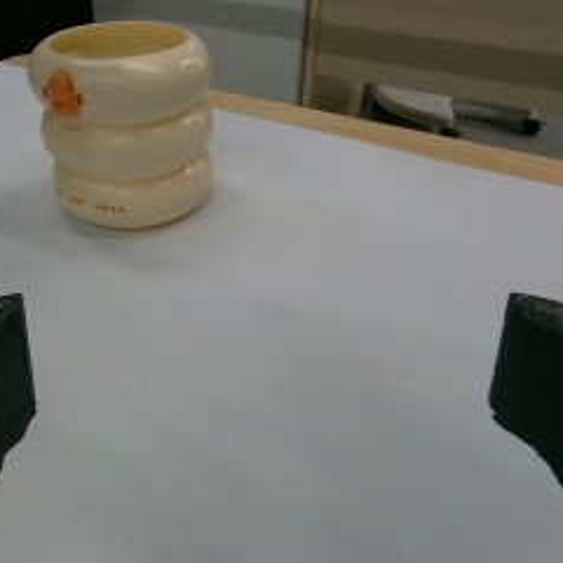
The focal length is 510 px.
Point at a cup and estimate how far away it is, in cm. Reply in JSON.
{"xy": [120, 73], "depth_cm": 25.2}
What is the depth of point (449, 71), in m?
1.28
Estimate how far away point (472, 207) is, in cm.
33.4
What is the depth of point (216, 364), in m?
0.23
